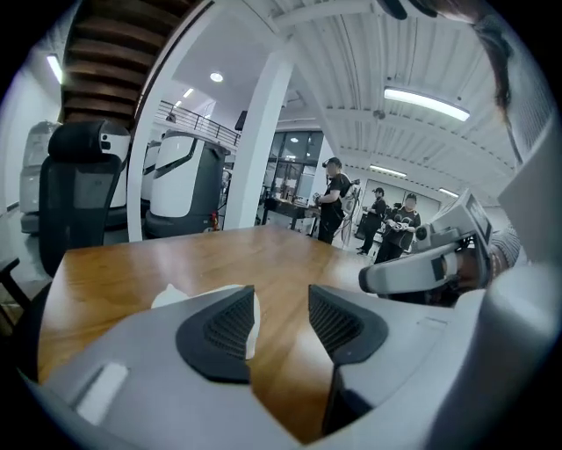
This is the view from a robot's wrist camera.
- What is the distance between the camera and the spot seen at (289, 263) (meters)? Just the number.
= 0.45
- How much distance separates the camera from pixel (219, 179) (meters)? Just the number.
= 1.39
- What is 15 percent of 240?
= 36
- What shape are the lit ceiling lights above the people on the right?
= Long and narrow strips
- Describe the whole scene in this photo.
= A gripper with dark ridged fingertips reaches over a wooden table with a white item on it. Behind it is a bright white indoor space with a black office chair, large white and dark machines, and a staircase at the upper left. Several people in dark clothes stand in the background, under strip lights.
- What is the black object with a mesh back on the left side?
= An office chair
